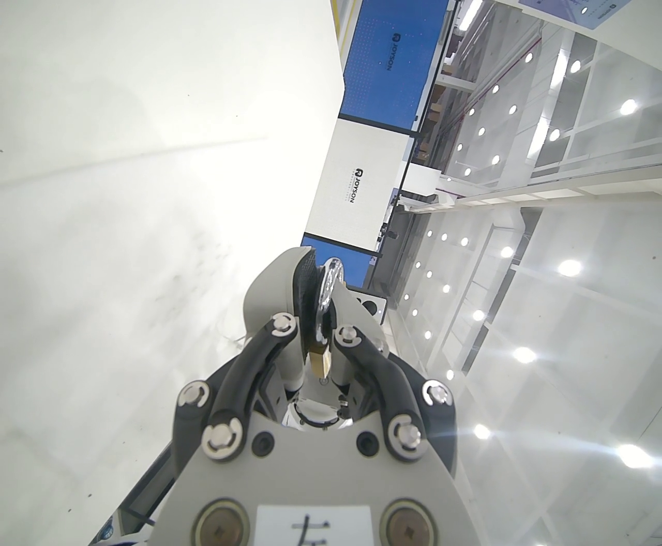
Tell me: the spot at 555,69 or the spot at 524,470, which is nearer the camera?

the spot at 524,470

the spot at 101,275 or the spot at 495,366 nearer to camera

the spot at 101,275

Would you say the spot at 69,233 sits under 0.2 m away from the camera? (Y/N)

Y

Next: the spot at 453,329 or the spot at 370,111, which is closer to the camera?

the spot at 370,111

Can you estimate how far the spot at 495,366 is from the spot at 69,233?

about 10.2 m

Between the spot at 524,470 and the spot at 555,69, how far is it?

about 12.3 m

